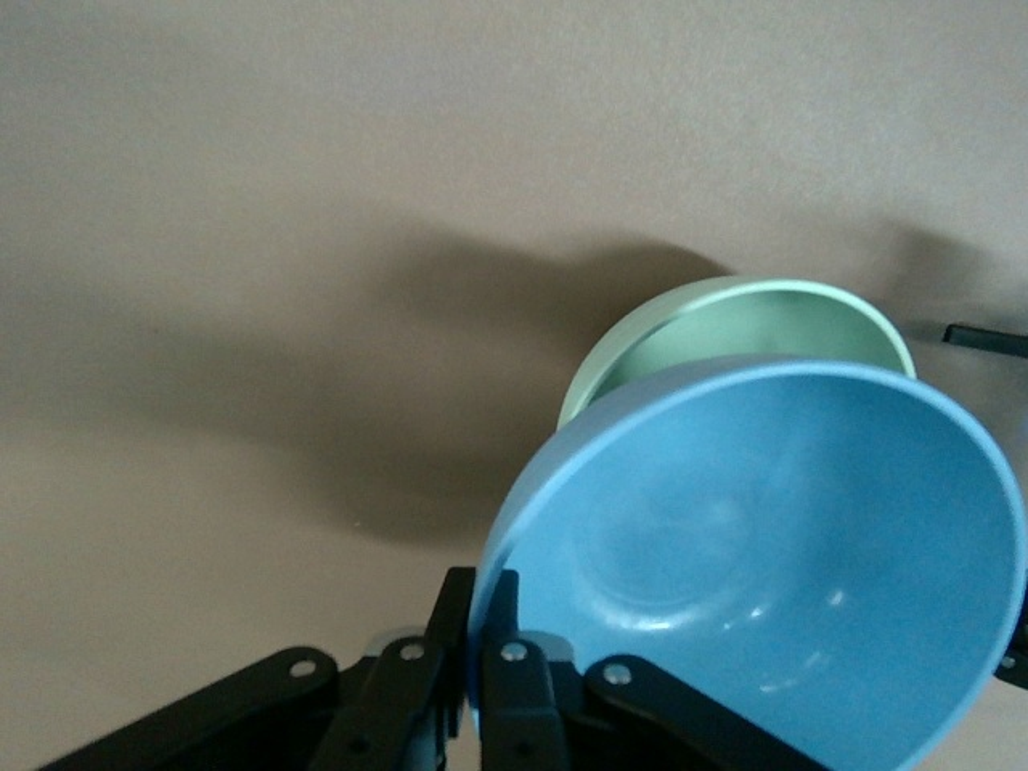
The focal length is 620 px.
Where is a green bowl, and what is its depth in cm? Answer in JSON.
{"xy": [730, 322], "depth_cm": 21.7}
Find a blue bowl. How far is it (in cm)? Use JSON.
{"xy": [771, 548], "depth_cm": 18.7}
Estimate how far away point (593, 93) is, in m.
0.208
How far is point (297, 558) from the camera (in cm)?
27.3
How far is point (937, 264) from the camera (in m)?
0.255
